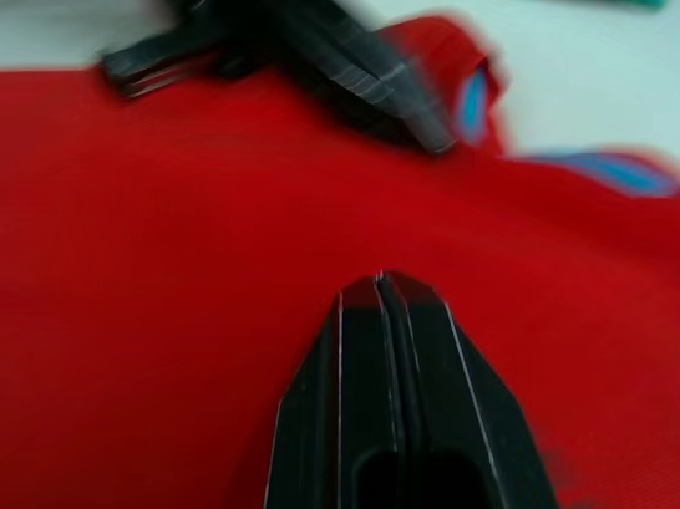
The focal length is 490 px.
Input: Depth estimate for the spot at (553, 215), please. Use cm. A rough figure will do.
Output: Approximately 14 cm.
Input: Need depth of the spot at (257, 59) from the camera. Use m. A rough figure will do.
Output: Approximately 0.17 m.
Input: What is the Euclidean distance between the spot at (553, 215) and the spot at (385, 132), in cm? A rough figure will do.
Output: Approximately 5 cm.
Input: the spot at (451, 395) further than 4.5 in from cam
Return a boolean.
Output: False
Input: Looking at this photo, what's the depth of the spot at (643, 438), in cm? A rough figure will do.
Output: Approximately 8 cm.
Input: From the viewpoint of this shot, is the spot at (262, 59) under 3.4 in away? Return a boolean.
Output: False
